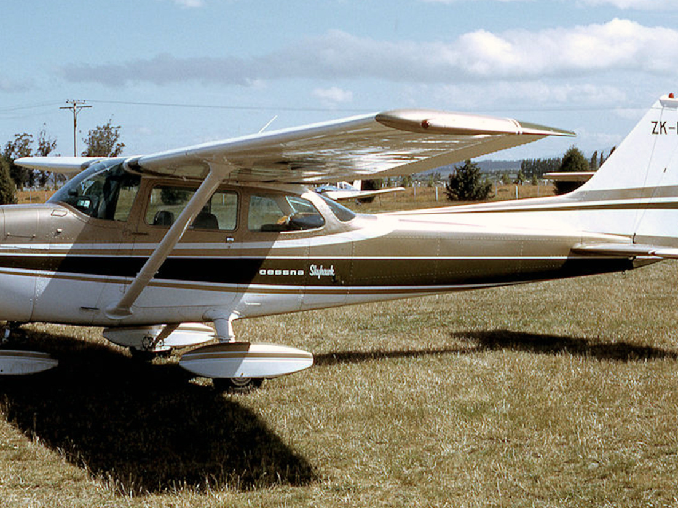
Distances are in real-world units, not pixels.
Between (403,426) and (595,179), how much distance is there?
181 inches

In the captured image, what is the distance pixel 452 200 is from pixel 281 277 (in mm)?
38385

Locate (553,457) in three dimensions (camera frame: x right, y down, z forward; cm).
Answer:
(168, 159, 590)

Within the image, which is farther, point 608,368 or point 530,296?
point 530,296

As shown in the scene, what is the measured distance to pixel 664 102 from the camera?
9.15 metres

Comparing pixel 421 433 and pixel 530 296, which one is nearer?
pixel 421 433

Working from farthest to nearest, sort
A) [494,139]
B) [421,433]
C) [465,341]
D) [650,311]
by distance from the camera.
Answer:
[650,311]
[465,341]
[421,433]
[494,139]

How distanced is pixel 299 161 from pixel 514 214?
3485mm

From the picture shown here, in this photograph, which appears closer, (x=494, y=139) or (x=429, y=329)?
(x=494, y=139)

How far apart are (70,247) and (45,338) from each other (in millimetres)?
3539

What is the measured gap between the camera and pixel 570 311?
473 inches

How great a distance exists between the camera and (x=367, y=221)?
8.65m

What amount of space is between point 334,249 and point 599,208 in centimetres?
348

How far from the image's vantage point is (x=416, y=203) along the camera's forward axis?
46.1 meters

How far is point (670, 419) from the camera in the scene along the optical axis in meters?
6.65

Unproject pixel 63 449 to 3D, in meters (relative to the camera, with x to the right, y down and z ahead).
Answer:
(-2.25, 1.60, 6.07)

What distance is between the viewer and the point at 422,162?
679 cm

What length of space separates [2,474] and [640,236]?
7.59 m

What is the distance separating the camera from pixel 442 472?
563 cm

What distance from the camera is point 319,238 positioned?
27.2 ft

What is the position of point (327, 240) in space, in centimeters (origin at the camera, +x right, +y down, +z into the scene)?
(-12, -15, 834)

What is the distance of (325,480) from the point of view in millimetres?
5552

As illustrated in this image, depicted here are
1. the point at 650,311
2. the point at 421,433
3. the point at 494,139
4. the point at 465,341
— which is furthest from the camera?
the point at 650,311
